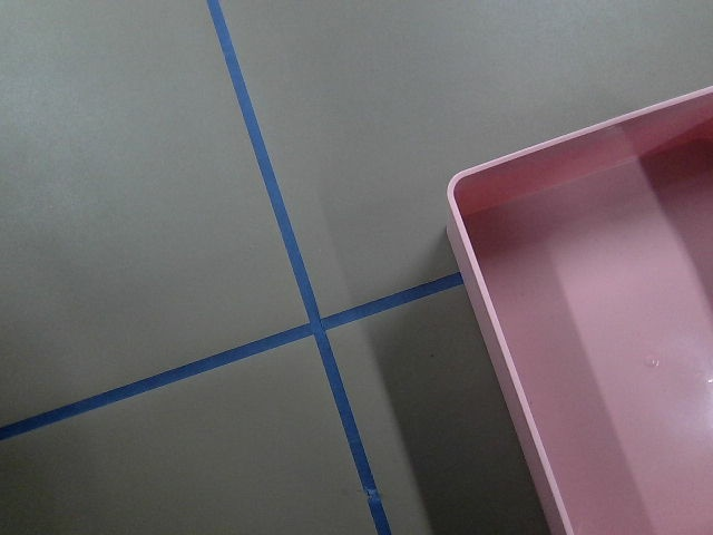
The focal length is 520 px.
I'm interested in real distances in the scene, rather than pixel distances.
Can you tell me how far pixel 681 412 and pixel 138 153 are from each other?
18.85 inches

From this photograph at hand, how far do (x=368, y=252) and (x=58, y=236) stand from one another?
10.31 inches

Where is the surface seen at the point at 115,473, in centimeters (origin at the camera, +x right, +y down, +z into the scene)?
(-19.4, 16.2, 41.4)

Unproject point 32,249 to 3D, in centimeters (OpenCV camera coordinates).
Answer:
(-27.4, -1.8, 43.7)

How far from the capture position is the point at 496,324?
30.8cm

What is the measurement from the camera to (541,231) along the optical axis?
16.08 inches

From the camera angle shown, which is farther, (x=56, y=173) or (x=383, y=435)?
(x=56, y=173)

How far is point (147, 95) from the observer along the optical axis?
0.444 meters

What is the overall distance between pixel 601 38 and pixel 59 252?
19.03 inches

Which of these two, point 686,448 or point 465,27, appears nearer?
point 686,448

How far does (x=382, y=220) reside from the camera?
42.1cm

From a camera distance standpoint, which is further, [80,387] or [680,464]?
[80,387]

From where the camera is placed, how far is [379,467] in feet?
1.320

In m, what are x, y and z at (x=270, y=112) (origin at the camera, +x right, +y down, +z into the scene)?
(-0.073, -0.133, 0.436)

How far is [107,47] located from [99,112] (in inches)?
2.31

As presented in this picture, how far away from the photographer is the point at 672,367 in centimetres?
39.2

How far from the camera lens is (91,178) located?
1.443 feet

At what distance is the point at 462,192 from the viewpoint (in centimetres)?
34.3

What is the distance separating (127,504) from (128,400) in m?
0.081

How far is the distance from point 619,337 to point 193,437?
1.123ft

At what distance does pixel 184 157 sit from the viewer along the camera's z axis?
436 millimetres
